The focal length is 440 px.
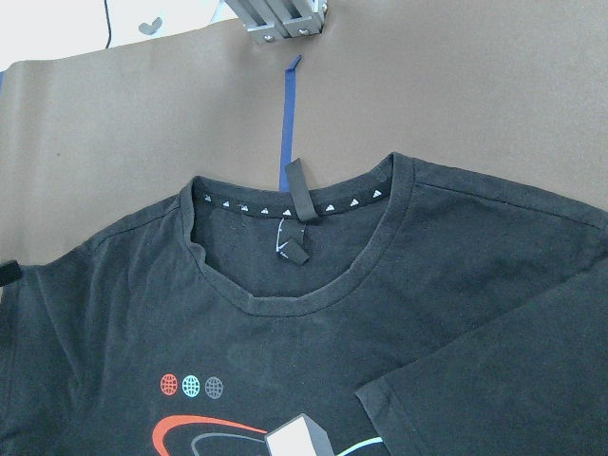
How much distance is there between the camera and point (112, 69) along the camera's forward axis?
0.470m

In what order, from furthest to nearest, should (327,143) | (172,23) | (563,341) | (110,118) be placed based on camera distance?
(172,23) → (110,118) → (327,143) → (563,341)

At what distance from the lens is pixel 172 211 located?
402 mm

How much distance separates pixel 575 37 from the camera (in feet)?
1.006

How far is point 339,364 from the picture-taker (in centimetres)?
33.1

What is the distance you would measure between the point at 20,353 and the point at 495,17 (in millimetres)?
547

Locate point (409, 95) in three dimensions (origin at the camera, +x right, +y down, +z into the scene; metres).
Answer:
(0.082, -0.103, 0.345)

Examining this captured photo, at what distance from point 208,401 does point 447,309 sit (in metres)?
0.210

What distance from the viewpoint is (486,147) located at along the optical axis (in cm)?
31.8

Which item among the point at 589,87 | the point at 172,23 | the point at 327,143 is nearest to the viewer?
the point at 589,87

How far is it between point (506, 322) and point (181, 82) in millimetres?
357

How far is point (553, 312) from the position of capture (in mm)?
283

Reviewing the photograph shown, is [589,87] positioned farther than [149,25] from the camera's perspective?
No

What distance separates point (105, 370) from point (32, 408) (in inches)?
4.12

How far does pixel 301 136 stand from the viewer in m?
0.376

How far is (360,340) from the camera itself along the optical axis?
328 millimetres

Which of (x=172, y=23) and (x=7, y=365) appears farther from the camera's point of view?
(x=172, y=23)

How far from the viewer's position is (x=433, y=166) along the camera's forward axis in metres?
0.322

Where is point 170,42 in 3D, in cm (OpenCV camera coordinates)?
(-13.6, -18.7, 44.5)

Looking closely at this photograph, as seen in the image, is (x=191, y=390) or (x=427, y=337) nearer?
(x=427, y=337)

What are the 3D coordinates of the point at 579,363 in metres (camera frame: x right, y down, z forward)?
(0.170, 0.085, 0.273)

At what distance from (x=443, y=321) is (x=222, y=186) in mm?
215

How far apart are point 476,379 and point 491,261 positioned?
80mm
